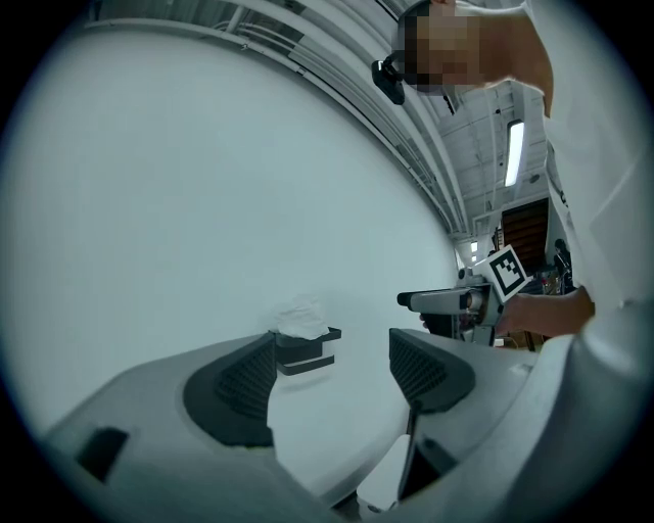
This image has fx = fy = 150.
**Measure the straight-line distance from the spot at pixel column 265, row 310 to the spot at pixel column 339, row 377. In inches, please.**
Roughly 14 inches.

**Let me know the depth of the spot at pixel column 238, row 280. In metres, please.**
Roughly 0.34 metres.

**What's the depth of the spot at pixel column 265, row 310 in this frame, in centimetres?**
Depth: 36 centimetres.

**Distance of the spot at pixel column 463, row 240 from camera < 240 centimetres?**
no

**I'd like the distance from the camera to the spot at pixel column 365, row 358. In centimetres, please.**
The camera is 56 centimetres from the spot at pixel column 365, row 358.

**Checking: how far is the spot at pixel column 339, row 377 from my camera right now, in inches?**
Around 18 inches.

